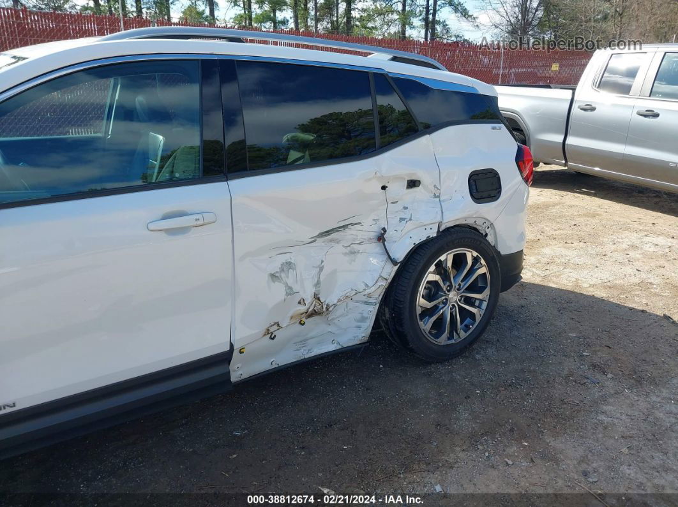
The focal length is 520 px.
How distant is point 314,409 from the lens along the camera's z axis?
2914mm

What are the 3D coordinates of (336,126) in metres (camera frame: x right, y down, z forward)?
(-0.02, -0.68, 2.75)

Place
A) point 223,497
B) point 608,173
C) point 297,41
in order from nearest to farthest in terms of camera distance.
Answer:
point 223,497, point 297,41, point 608,173

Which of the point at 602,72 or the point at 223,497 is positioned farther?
the point at 602,72

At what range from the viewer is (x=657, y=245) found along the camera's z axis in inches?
219

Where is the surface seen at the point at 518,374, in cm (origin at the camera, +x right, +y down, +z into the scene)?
(114, 77, 328)

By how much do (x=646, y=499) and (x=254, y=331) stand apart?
77.0 inches

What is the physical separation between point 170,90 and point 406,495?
6.90ft

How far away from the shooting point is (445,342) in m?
3.27

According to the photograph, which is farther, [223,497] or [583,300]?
[583,300]

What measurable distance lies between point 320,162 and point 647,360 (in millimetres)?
2617

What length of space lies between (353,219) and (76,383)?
4.85 ft

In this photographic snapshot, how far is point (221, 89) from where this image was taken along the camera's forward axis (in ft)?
7.78

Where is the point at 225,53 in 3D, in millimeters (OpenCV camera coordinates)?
(-528, -926, 2396)

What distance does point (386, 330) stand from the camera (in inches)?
125

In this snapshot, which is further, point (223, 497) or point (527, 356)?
point (527, 356)

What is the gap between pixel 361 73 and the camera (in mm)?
2865

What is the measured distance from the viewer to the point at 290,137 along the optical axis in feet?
8.43

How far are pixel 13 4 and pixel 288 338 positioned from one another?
75.7 ft

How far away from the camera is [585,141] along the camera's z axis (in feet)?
23.3

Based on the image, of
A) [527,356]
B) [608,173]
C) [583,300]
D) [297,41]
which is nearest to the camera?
[297,41]

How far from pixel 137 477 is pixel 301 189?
1.56 metres

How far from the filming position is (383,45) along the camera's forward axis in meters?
15.4
